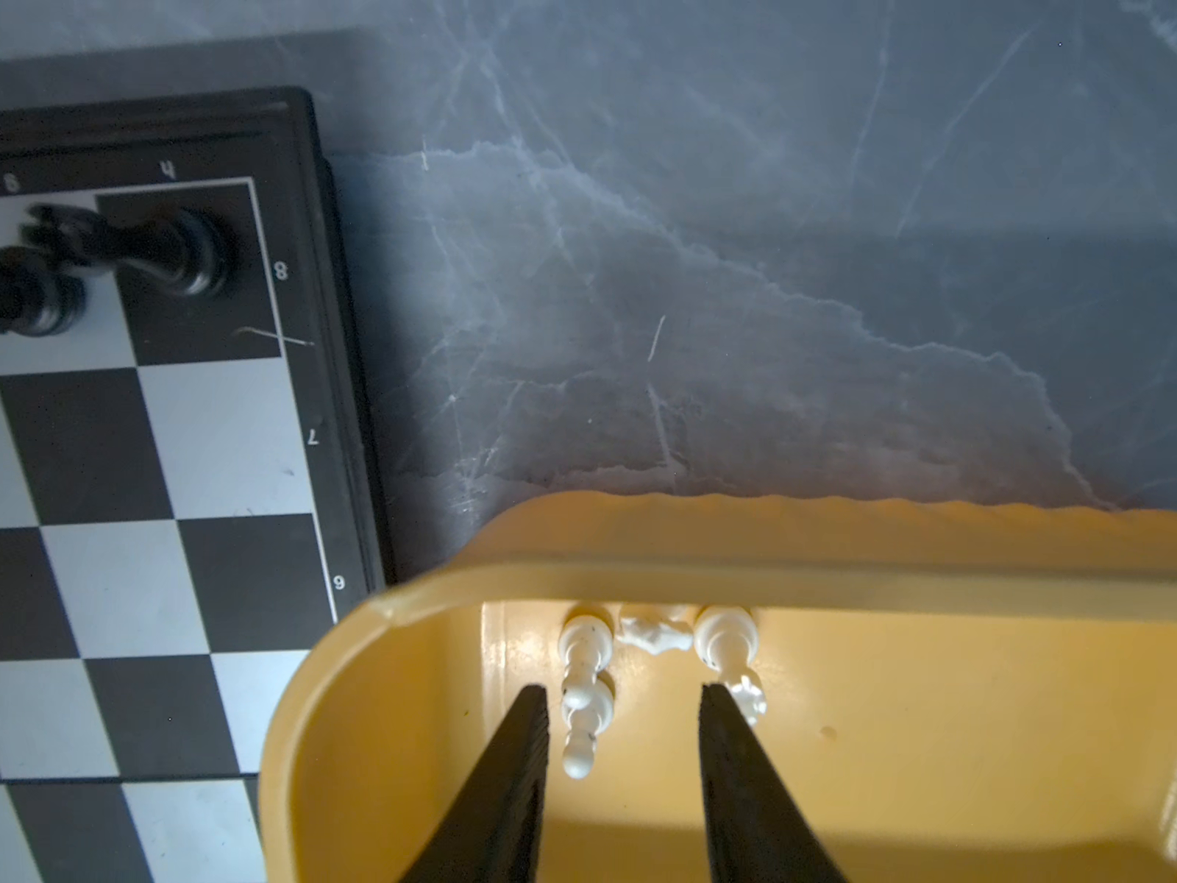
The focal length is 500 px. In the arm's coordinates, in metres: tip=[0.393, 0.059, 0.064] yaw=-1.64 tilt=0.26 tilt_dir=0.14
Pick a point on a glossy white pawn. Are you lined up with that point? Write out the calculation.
Glossy white pawn: at (587, 639)
Where the gripper would land: (625, 578)
Offset right in the image ≈ -0.010 m
Offset up in the image ≈ -0.013 m
Image right, in the arm's axes = (cos(yaw), sin(yaw)) = (cos(-1.64), sin(-1.64)) = (-0.069, -0.998)
Image up, in the arm's axes = (-sin(yaw), cos(yaw)) = (0.998, -0.069)
Move = offset right × image right + offset up × image up = -0.010 × (-0.069, -0.998) + (-0.013) × (0.998, -0.069) = (-0.012, 0.011) m
New position = tip + move = (0.393, 0.059) + (-0.012, 0.011) = (0.381, 0.070) m
Distance to move = √((-0.012)² + 0.011²) = 0.016 m
Lined up (within 0.02 m)? 0.016 < 0.02, so yes
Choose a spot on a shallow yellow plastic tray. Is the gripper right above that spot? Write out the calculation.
Shallow yellow plastic tray: at (1058, 691)
Where the gripper would land: (625, 578)
Offset right in the image ≈ 0.125 m
Offset up in the image ≈ -0.031 m
Image right, in the arm's axes = (cos(yaw), sin(yaw)) = (cos(-1.64), sin(-1.64)) = (-0.069, -0.998)
Image up, in the arm's axes = (-sin(yaw), cos(yaw)) = (0.998, -0.069)
Move = offset right × image right + offset up × image up = 0.125 × (-0.069, -0.998) + (-0.031) × (0.998, -0.069) = (-0.040, -0.123) m
New position = tip + move = (0.393, 0.059) + (-0.040, -0.123) = (0.353, -0.064) m
Distance to move = √((-0.040)² + (-0.123)²) = 0.129 m
Lined up (within 0.02 m)? 0.129 ≥ 0.02, so no
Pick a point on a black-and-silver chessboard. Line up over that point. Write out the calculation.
Black-and-silver chessboard: at (155, 525)
Where the gripper would land: (625, 578)
Offset right in the image ≈ -0.117 m
Offset up in the image ≈ 0.021 m
Image right, in the arm's axes = (cos(yaw), sin(yaw)) = (cos(-1.64), sin(-1.64)) = (-0.069, -0.998)
Image up, in the arm's axes = (-sin(yaw), cos(yaw)) = (0.998, -0.069)
Move = offset right × image right + offset up × image up = -0.117 × (-0.069, -0.998) + 0.021 × (0.998, -0.069) = (0.029, 0.115) m
New position = tip + move = (0.393, 0.059) + (0.029, 0.115) = (0.422, 0.174) m
Distance to move = √(0.029² + 0.115²) = 0.119 m
Lined up to begin with (within 0.02 m)? 0.119 ≥ 0.02, so no
